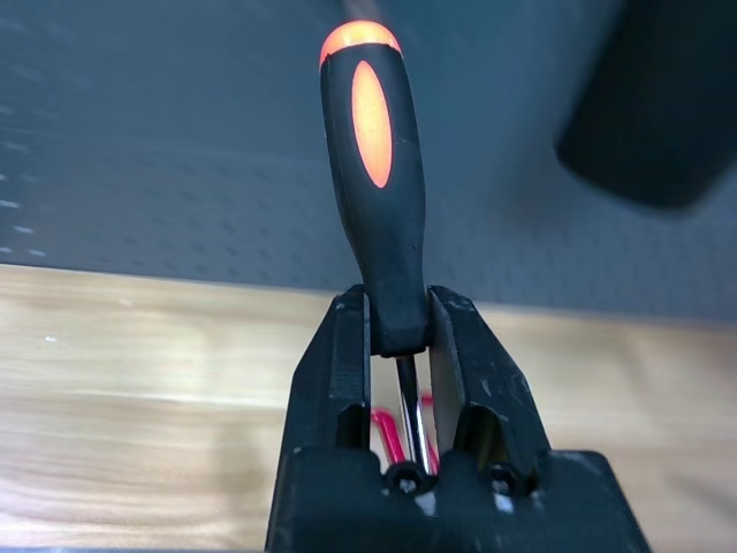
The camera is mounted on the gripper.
From the viewpoint of this photo, point (647, 483) is 0.311 m away.
The range from the camera to point (126, 368) is 0.308 m.
The z-distance from the camera to point (361, 191) is 0.112 m.
The z-distance from the camera to point (251, 24) is 0.219 m.
